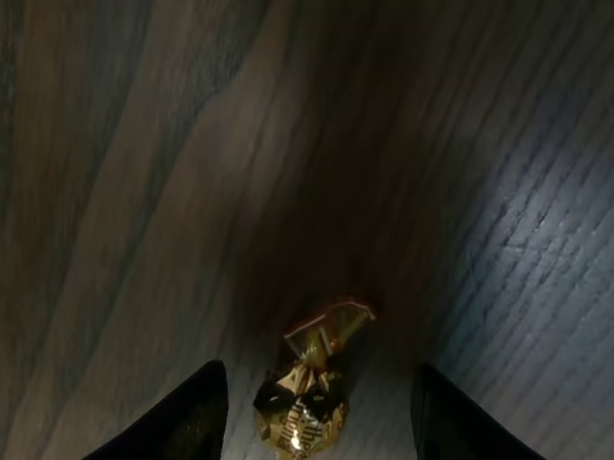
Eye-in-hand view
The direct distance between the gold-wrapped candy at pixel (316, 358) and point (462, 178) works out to 5 centimetres.
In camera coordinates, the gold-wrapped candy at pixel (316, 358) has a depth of 10 centimetres.
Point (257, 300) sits 11 centimetres from the camera.
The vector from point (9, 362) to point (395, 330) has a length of 12 centimetres.
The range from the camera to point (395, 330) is 10 centimetres.
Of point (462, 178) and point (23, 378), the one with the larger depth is point (23, 378).
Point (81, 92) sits 10 centimetres from the camera.
